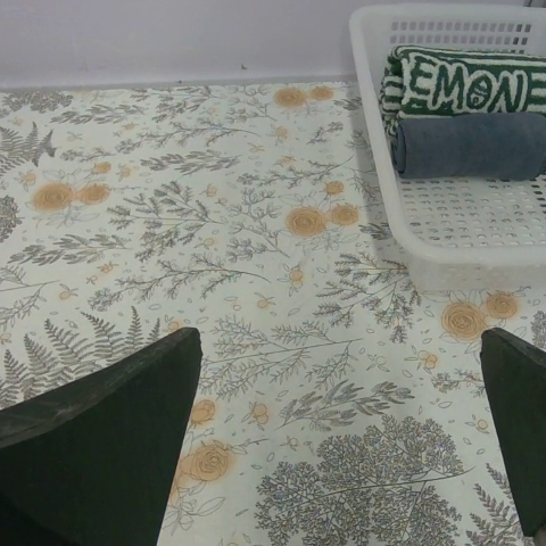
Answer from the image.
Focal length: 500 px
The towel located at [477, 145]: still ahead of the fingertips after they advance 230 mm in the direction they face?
yes
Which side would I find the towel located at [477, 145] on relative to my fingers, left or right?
right
